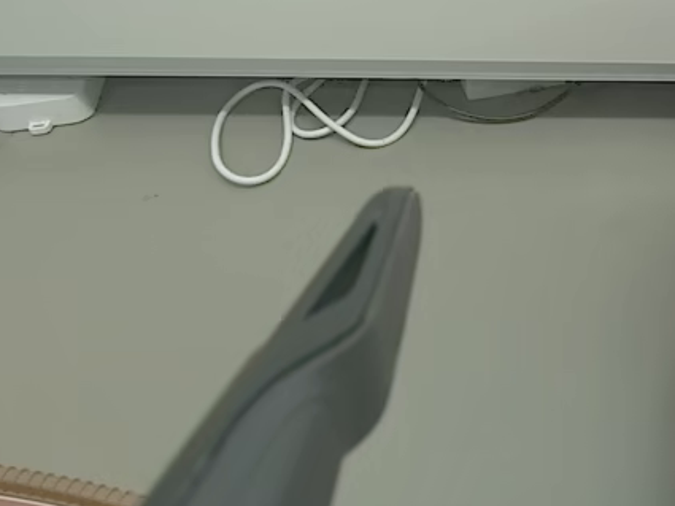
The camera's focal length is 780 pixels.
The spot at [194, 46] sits 764 millimetres from the camera.
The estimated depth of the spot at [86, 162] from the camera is 821 millimetres.
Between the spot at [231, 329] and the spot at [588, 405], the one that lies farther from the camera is the spot at [231, 329].
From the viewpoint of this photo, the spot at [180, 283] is 687 millimetres away.
